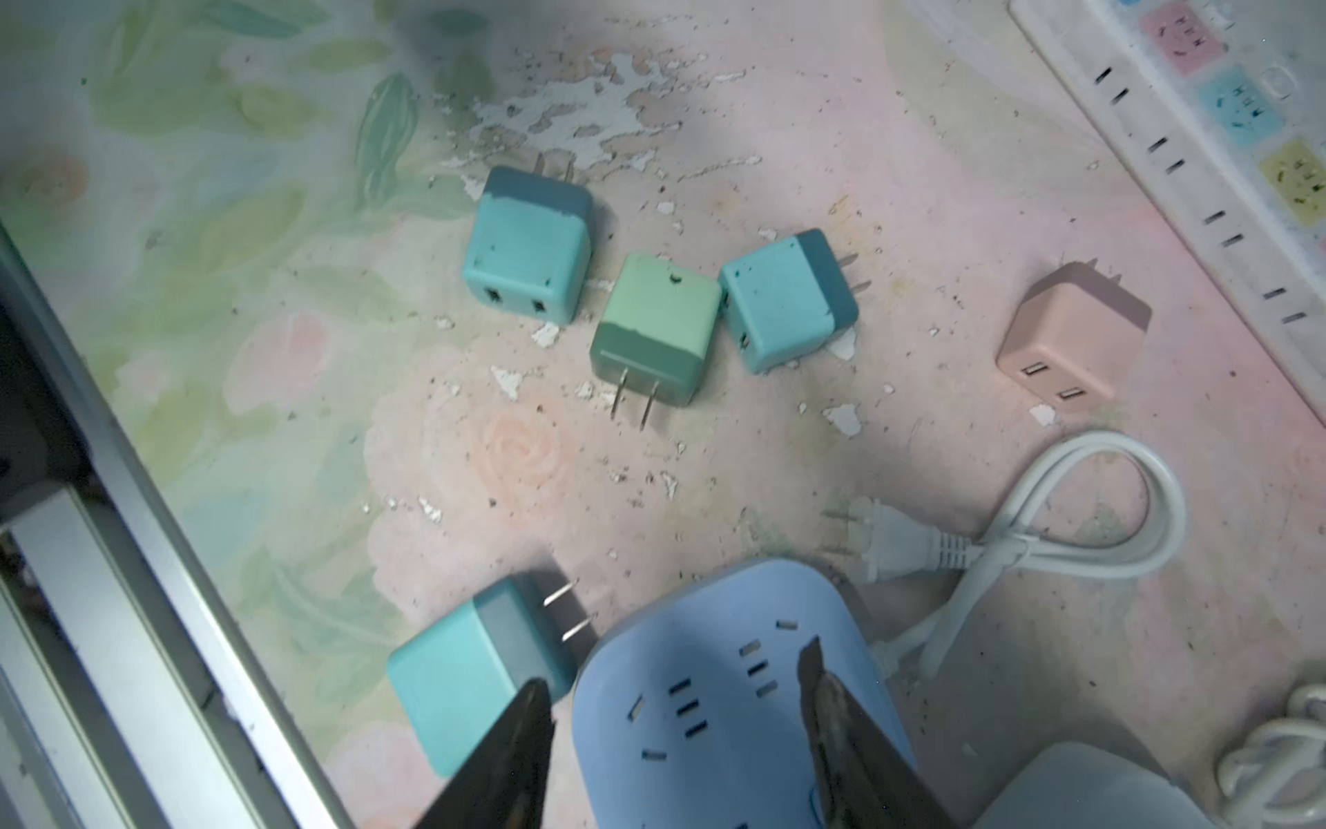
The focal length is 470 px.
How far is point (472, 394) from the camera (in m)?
0.19
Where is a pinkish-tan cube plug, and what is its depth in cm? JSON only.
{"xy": [1070, 349], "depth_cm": 19.0}
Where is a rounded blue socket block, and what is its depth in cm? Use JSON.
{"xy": [697, 663], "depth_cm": 15.0}
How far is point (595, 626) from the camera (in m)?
0.18
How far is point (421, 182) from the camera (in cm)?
20.3
